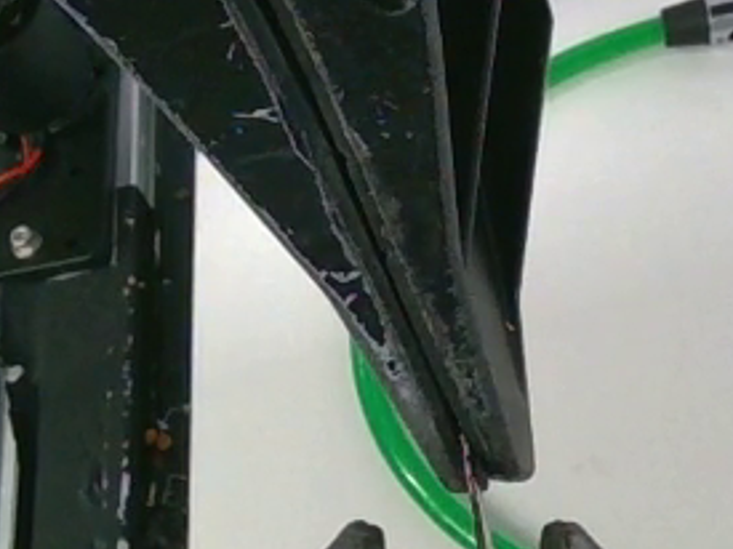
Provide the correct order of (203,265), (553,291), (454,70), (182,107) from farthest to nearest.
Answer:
(203,265), (553,291), (454,70), (182,107)

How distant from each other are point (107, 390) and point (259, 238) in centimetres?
9.3

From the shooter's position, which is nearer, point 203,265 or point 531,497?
point 531,497

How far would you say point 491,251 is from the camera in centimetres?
18.0

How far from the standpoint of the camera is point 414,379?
16.0 cm

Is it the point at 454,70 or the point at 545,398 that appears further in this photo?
the point at 545,398

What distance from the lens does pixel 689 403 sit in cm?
42.8

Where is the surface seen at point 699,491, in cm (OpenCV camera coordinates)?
(12.3, 8.0, 40.9)

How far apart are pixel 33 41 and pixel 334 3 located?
420 mm

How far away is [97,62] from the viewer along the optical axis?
56.7 centimetres

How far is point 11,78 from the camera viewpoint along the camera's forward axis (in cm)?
52.9

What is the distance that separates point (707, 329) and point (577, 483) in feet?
0.27

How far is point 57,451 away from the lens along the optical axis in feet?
1.58

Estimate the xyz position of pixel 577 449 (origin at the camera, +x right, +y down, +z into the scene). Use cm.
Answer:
(8.1, 6.7, 43.0)

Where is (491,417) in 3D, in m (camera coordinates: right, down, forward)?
(0.018, 0.021, 0.163)

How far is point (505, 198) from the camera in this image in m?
0.19

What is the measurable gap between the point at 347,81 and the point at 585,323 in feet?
1.09

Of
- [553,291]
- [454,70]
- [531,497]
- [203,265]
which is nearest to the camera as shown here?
[454,70]

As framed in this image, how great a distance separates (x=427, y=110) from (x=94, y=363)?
384 mm

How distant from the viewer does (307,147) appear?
0.15 m

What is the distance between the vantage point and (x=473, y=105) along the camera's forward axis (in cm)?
16.6

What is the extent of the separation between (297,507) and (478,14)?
30.8cm
